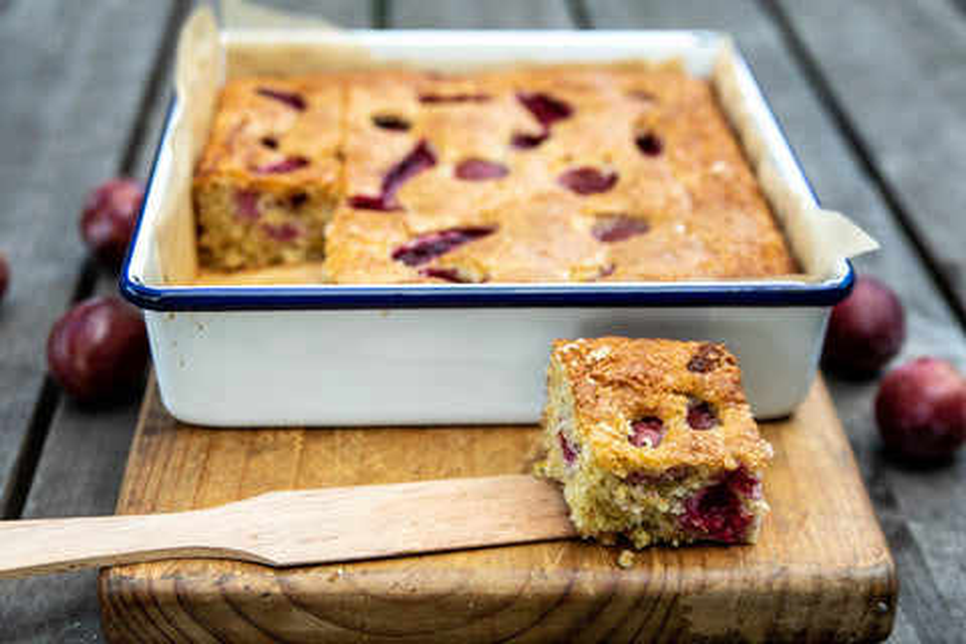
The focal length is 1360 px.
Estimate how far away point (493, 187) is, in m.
0.58
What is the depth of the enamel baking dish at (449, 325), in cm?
48.5
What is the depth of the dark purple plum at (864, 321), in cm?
57.4
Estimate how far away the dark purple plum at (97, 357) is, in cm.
54.4
